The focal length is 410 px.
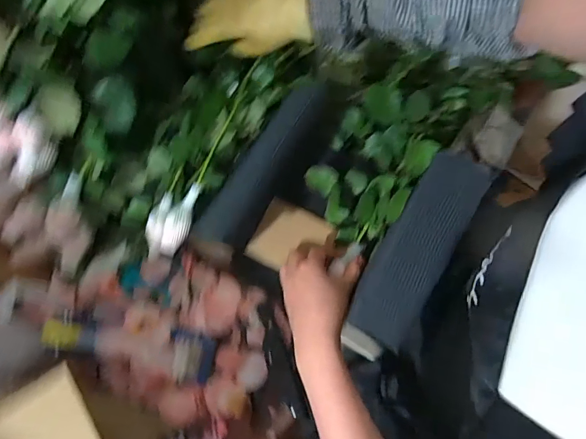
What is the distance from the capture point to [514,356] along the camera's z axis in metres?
0.236

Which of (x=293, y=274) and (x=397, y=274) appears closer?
(x=397, y=274)

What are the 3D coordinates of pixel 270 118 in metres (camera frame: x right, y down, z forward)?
(-0.033, -0.142, 0.581)

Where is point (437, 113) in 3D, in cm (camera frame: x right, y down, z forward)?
(20.6, -15.1, 59.3)

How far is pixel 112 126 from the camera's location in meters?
0.482

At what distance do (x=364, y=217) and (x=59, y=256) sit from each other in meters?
0.395

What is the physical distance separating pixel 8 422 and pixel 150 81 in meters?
0.468

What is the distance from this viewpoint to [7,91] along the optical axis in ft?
1.425

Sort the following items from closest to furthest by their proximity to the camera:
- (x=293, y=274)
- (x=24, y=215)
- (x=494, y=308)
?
(x=494, y=308)
(x=293, y=274)
(x=24, y=215)

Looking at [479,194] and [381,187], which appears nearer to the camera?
[479,194]

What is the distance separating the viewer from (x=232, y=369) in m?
0.527

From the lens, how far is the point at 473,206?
42.4 centimetres

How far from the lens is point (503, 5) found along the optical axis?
391 mm

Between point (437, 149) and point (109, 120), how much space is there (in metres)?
0.378

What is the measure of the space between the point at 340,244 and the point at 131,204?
286 mm

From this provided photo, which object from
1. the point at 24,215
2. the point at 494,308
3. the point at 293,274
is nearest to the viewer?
the point at 494,308

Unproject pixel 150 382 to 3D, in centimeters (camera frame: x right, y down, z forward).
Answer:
(-18.0, 20.6, 50.5)

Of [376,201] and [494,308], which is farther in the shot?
[376,201]

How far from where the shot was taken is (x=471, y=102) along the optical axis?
0.596m

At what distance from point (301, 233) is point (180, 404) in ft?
0.868

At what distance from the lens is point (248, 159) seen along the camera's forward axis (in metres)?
0.582

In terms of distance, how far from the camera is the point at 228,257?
55.8cm

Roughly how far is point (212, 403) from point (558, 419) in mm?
411
